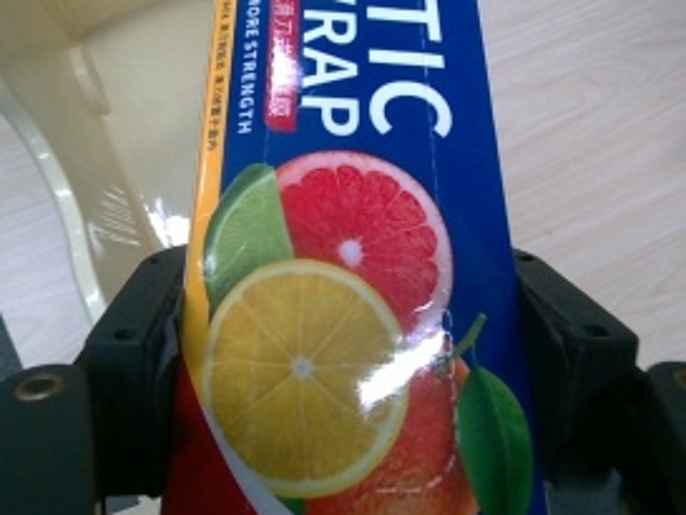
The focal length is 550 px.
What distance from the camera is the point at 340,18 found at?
111mm

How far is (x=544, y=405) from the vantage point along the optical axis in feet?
0.272

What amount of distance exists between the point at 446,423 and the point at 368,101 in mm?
57

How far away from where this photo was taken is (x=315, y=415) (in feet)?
0.262

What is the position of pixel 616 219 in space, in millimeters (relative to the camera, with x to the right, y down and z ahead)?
(216, -30, 457)

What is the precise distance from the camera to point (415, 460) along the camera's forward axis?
0.080 meters

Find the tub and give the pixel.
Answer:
[79, 99]

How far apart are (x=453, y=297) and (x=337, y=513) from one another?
0.036m

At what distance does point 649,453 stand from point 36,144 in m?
0.265

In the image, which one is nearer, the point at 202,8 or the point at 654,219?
the point at 202,8

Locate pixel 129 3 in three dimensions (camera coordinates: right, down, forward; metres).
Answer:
(-0.161, -0.191, 0.391)

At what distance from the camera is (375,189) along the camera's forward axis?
0.303 ft

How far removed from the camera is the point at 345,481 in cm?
7.8

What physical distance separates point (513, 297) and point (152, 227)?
0.342 metres

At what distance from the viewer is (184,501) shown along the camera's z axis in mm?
76

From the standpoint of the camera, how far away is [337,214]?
90 millimetres

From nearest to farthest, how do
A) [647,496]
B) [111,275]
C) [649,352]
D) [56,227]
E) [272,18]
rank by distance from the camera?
[647,496]
[272,18]
[111,275]
[56,227]
[649,352]
